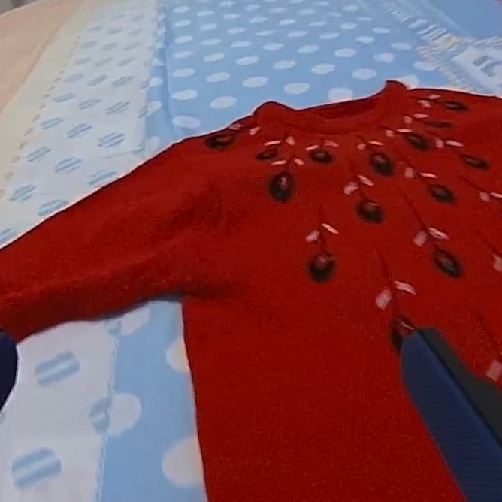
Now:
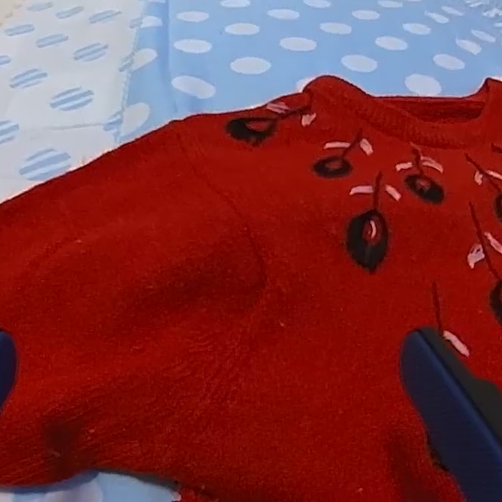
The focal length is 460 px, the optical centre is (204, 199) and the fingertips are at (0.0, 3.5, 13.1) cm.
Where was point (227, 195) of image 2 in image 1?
[204, 177]
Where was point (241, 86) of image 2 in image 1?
[217, 117]
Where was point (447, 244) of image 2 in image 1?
[331, 185]
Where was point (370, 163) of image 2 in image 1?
[291, 149]
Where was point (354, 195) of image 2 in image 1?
[275, 166]
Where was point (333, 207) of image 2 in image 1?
[263, 174]
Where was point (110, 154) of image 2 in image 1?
[140, 167]
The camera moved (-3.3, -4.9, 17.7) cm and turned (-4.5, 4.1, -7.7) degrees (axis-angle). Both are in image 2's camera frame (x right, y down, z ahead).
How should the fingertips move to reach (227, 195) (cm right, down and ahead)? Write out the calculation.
In image 1: (204, 177)
Lens distortion: small
Corrected for the turn = (204, 177) rotated by (4.5, -4.1, 7.7) degrees = (176, 139)
Shift in y = 139 - 195 = -56 px
Pixels from centre = 139 - 199 = -60 px
Depth = (focal length × move down - pixels from centre × move ahead) / shift = (460 × (-4.9) - (-60) × 17.7) / (-56) = (-2254 - (-1062)) / (-56) = -1192 / (-56) = 21.3 cm
Right of the camera = (x - centre x) × depth / focal length = (227 - 204) × 21.3 / 460 = 1.1 cm
Down from the camera = (y - centre y) × depth / focal length = (195 - 199) × 21.3 / 460 = -0.2 cm
Offset = (right, down, depth) - fingertips = (1.1, -0.2, 21.3) - (0.0, 3.5, 13.1) = (1.1, -3.7, 8.2) cm
Is that point where the fingertips would close? no
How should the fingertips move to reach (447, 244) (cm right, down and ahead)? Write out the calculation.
In image 1: (331, 185)
Lens distortion: too large to triangulate
Depth by eye ≈ 19.0 cm
Right of the camera ≈ 11.2 cm
Down from the camera ≈ 2.1 cm
Offset = (right, down, depth) - fingertips = (11.2, 2.1, 19.0) - (0.0, 3.5, 13.1) = (11.2, -1.4, 5.9) cm
Is that point where the fingertips would close? no
